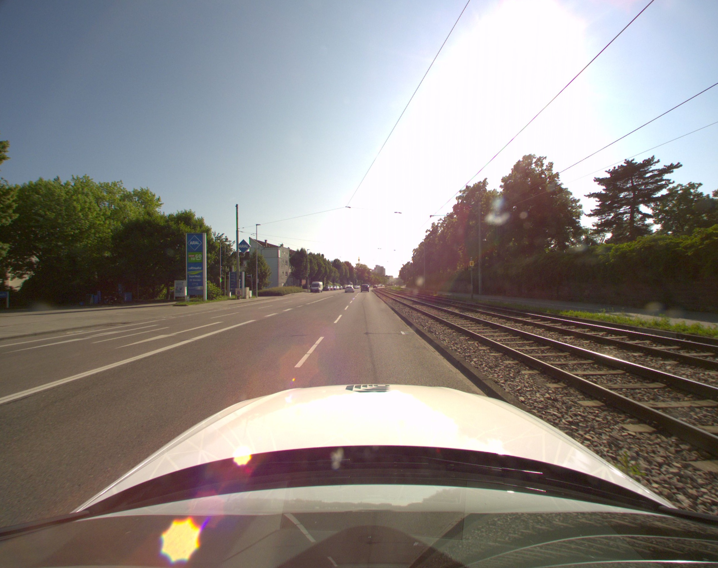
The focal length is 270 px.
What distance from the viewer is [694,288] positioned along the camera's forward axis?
450 inches

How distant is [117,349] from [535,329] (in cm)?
1247

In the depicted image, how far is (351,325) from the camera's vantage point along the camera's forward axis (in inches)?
405

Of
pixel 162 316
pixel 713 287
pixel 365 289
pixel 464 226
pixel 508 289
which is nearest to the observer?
pixel 713 287

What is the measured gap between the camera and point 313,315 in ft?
45.1

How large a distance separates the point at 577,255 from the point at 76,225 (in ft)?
153

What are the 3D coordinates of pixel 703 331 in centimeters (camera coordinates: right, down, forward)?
(893, 129, 707)

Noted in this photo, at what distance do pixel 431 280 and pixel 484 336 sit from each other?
4656 cm

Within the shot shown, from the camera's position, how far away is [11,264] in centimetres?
2719

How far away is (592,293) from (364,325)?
15411 mm

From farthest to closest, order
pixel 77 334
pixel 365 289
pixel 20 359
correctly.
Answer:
pixel 365 289 → pixel 77 334 → pixel 20 359

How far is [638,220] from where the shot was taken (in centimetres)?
3399

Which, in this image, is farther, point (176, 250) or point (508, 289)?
point (176, 250)

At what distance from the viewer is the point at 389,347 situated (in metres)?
6.61

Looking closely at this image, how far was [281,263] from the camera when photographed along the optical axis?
67619 millimetres

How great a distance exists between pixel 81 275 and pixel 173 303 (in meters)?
15.5

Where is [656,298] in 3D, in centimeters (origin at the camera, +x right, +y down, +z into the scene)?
(1409, 76, 1294)

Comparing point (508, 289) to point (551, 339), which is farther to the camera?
point (508, 289)

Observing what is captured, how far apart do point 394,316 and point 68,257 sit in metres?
37.3

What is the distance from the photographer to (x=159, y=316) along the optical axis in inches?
658

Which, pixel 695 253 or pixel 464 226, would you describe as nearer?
pixel 695 253

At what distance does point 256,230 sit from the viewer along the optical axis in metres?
37.4

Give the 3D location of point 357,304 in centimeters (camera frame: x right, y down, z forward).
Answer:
(-52, 173, 2146)
